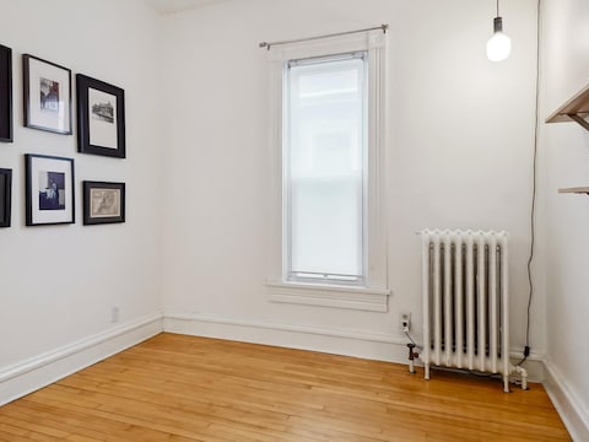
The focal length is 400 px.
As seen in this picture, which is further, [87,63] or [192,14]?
[192,14]

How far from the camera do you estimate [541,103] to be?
8.82 feet

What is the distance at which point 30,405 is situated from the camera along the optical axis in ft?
7.34

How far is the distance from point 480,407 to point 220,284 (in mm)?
2126

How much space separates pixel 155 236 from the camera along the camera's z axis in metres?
3.58

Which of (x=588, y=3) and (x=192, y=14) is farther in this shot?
(x=192, y=14)

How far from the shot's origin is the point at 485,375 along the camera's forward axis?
9.01 ft

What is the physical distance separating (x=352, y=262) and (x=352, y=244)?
5.3 inches

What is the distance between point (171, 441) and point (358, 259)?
5.96 ft

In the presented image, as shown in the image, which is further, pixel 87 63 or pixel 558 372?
pixel 87 63

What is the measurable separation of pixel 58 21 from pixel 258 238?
6.93 feet

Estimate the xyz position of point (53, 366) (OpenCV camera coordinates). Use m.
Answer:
(-1.60, 0.96, 2.56)

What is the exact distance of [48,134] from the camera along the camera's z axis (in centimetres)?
256

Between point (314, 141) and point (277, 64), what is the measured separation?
2.31 feet

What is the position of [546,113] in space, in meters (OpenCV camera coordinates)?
(1.58, -0.68, 2.61)

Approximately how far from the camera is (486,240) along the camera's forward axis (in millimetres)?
2632

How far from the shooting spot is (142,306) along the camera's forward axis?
3418 mm

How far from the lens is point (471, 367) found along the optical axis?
104 inches

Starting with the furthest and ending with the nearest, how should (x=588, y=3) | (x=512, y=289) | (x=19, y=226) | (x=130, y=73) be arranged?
(x=130, y=73)
(x=512, y=289)
(x=19, y=226)
(x=588, y=3)

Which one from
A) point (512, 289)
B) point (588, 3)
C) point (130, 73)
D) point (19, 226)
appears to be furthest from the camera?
point (130, 73)

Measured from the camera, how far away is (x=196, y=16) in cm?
352

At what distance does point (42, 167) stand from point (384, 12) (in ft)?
8.62

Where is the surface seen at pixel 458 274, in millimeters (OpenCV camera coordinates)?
(1048, 344, 2636)
